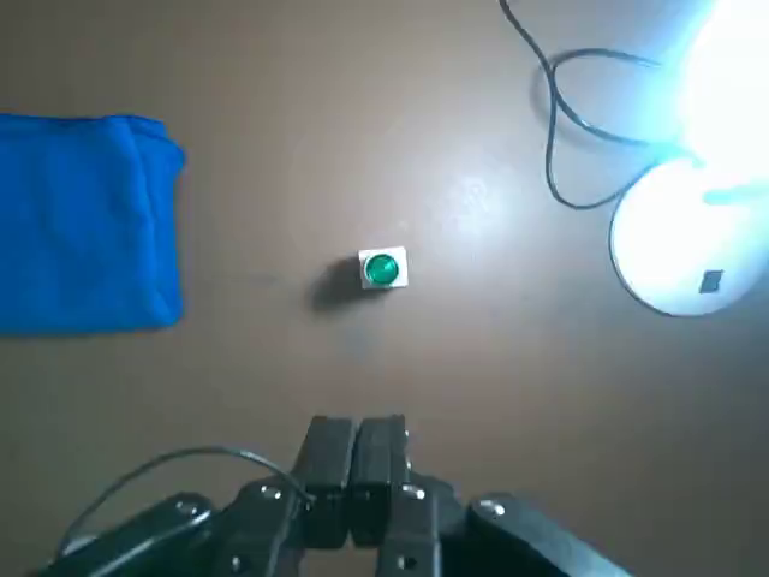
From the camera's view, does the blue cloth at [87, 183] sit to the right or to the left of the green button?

Left

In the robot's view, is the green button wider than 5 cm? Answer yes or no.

No

